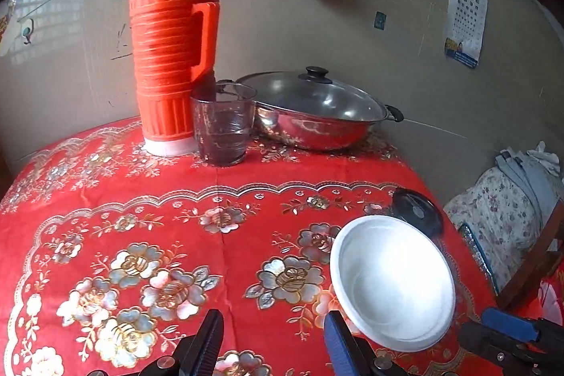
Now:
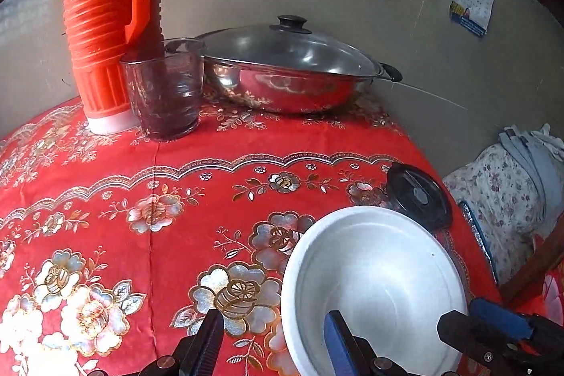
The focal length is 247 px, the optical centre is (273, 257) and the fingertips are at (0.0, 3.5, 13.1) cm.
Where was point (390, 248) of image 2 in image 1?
[396, 245]
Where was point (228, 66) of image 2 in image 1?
[268, 110]
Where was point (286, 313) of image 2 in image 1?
[327, 288]
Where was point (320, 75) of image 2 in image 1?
[339, 121]
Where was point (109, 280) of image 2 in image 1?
[188, 265]
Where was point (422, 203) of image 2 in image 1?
[419, 217]
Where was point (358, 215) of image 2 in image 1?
[374, 221]
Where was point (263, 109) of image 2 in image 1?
[296, 146]
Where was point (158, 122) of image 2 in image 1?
[217, 151]
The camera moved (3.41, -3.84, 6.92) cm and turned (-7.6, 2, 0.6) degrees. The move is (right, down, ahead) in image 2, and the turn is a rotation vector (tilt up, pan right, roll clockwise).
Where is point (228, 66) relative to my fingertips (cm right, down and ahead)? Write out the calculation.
Same point in image 1: (268, 110)
Lens distortion: too large to triangulate
Estimated depth ~ 19.7 cm
Right of the camera ~ -4.6 cm
Down from the camera ~ -19.8 cm
From the fingertips = (right, down, depth) - fingertips = (-4.6, -19.8, 19.7) - (0.0, 3.5, 13.1) = (-4.6, -23.3, 6.6) cm
Would closing now pinch that exact spot? no
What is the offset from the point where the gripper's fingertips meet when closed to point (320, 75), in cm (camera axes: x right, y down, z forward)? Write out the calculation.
Same point in image 1: (339, 121)
Lens distortion: too large to triangulate
Estimated depth ~ 19.0 cm
Right of the camera ~ 4.6 cm
Down from the camera ~ -17.8 cm
From the fingertips = (right, down, depth) - fingertips = (4.6, -17.8, 19.0) - (0.0, 3.5, 13.1) = (4.6, -21.3, 5.9) cm
Would closing now pinch that exact spot? no
